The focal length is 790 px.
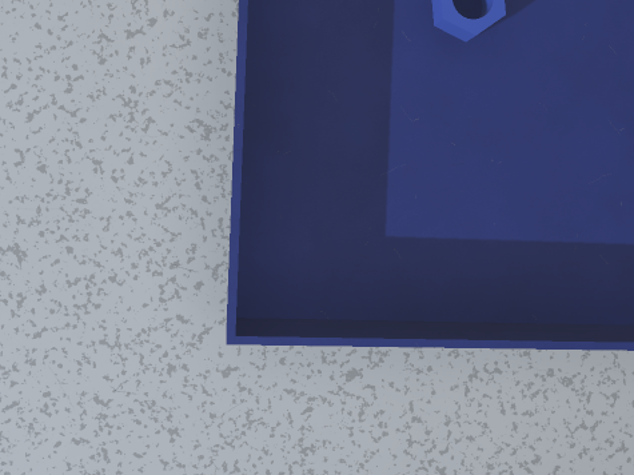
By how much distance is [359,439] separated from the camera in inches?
16.13

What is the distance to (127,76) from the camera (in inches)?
15.19

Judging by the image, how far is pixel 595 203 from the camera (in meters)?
0.414

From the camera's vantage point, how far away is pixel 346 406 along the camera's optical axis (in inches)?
16.06

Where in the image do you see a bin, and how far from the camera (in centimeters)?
(534,124), 40.8 centimeters

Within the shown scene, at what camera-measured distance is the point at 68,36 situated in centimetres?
38.2

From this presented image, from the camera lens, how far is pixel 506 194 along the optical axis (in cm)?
40.8

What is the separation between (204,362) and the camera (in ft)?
1.308

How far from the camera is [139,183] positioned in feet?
1.278

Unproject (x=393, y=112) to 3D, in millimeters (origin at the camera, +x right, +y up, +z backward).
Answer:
(39, 63, -399)
